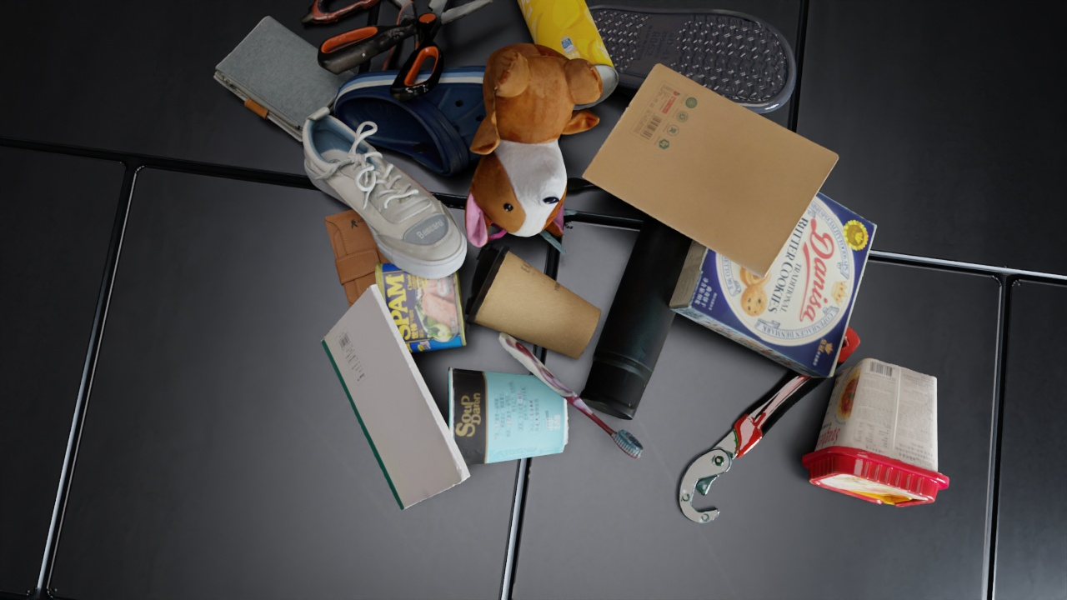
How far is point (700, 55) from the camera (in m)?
0.812
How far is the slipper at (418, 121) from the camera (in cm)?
82.4
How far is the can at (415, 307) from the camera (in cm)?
80.4
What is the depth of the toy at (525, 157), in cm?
75.3
